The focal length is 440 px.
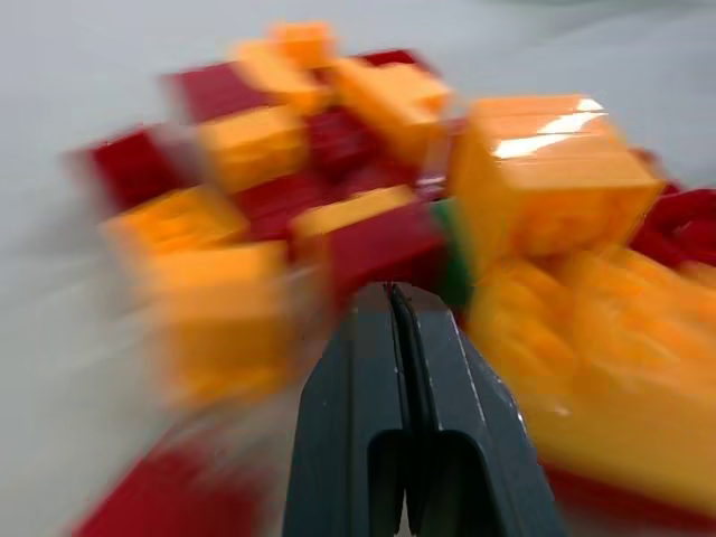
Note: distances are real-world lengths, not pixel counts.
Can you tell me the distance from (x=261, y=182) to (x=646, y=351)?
5.38 inches

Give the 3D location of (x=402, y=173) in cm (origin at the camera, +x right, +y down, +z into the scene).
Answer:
(1.8, -3.8, 17.7)

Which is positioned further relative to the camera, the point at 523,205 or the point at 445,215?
the point at 445,215

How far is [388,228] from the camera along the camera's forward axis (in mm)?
132

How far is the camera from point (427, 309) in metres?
0.077

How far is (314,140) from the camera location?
18.3 cm

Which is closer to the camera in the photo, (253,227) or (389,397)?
(389,397)

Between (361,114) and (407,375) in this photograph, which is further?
(361,114)

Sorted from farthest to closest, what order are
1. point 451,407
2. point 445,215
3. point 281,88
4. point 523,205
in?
point 281,88
point 445,215
point 523,205
point 451,407

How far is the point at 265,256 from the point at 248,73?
0.118 meters

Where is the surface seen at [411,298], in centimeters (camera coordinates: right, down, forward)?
(1.0, 0.5, 8.2)

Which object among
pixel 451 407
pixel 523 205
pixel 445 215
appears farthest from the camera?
pixel 445 215

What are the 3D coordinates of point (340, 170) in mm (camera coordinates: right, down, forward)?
(-7, -40, 180)

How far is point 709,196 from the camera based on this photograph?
0.157 m

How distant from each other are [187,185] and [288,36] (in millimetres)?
108

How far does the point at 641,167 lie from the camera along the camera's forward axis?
0.377 feet

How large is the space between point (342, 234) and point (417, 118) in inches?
2.72

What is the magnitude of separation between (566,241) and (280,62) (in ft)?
0.530

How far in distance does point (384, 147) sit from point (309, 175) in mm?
34

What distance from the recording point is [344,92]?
200 millimetres

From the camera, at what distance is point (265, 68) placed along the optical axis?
207 millimetres

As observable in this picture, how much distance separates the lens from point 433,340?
70 mm

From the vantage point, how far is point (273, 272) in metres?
0.126
